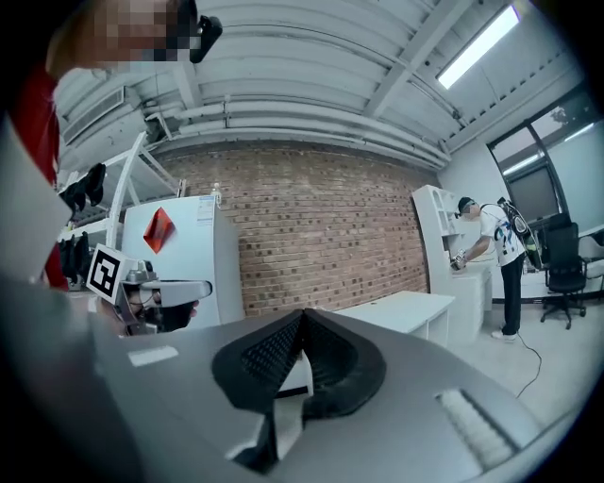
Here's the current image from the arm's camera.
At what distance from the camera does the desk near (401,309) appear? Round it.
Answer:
~0.9 m
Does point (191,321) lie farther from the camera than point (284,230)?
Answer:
No
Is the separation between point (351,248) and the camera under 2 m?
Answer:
Yes
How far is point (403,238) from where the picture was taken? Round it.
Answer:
~1.5 m
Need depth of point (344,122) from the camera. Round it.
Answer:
~1.2 m
